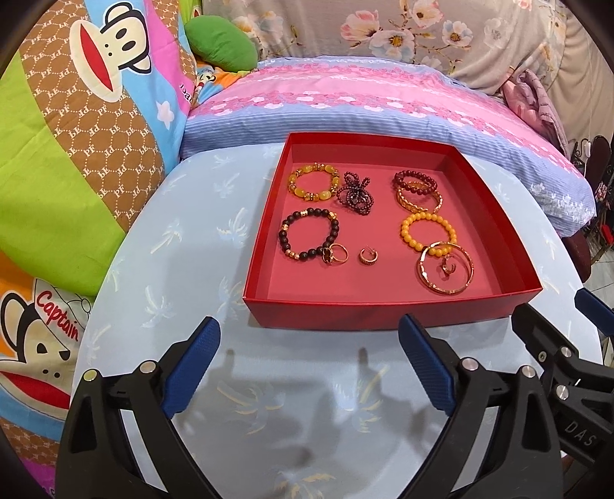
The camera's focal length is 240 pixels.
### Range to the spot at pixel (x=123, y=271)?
The camera is 215 millimeters from the spot at pixel (x=123, y=271).

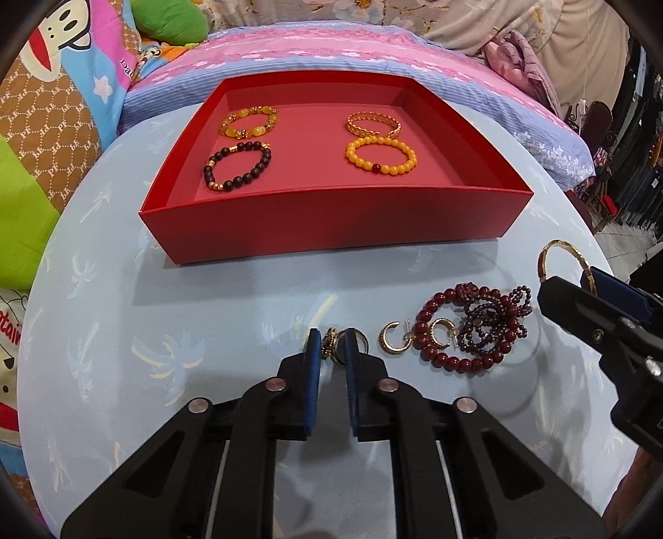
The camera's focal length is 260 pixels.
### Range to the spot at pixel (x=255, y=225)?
The camera is 124 millimeters from the spot at pixel (x=255, y=225).

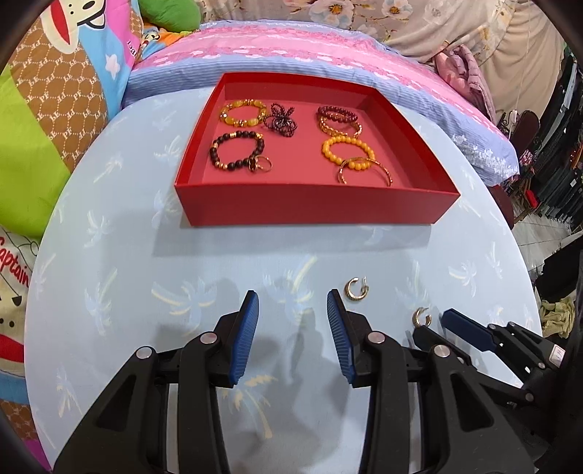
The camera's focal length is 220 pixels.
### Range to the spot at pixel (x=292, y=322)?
The camera is 146 millimeters from the spot at pixel (x=292, y=322).

